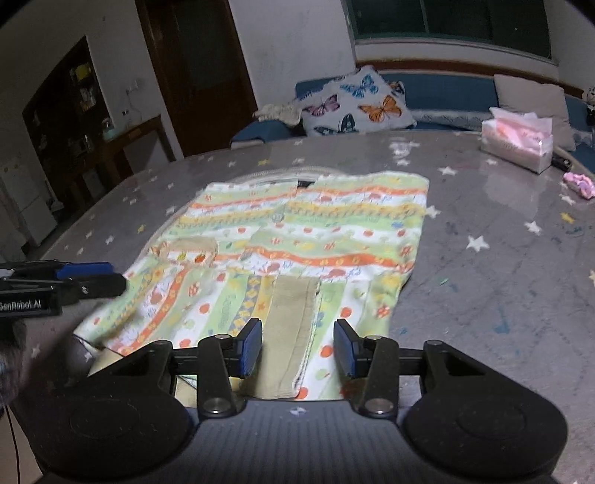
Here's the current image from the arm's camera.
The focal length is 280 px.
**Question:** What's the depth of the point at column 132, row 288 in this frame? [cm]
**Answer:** 26.2 centimetres

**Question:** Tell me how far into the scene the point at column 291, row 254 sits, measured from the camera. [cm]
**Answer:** 27.4 centimetres

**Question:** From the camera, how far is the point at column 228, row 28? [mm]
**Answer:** 1592 millimetres

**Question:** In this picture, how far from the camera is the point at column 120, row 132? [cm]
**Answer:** 202.9 centimetres

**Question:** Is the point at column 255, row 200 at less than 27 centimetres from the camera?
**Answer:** No

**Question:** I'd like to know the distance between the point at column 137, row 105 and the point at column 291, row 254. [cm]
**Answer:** 282.0 centimetres

